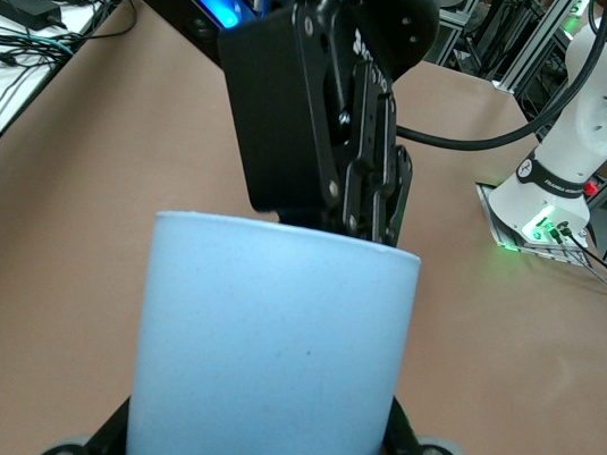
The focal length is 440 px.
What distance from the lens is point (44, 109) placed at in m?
0.765

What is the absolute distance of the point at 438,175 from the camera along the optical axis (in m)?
0.999

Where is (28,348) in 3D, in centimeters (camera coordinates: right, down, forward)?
(-32.0, 14.1, 49.7)

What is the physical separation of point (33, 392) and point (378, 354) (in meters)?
0.504

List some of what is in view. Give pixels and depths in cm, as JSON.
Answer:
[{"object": "cup", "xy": [271, 367], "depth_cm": 9.5}]

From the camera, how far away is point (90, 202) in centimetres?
65.9

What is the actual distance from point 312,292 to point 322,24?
0.347 ft

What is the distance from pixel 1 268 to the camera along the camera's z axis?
0.550 m

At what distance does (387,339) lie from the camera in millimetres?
108

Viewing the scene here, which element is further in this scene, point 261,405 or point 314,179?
point 314,179

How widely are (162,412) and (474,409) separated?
24.33 inches

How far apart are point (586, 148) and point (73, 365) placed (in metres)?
0.907

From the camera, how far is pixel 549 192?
0.892m

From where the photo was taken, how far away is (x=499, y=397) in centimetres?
63.9

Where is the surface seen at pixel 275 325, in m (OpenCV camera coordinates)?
(-0.006, 0.021, 0.095)

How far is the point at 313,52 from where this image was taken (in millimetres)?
151

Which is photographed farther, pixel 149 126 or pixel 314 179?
pixel 149 126

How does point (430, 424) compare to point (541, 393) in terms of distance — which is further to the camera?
point (541, 393)
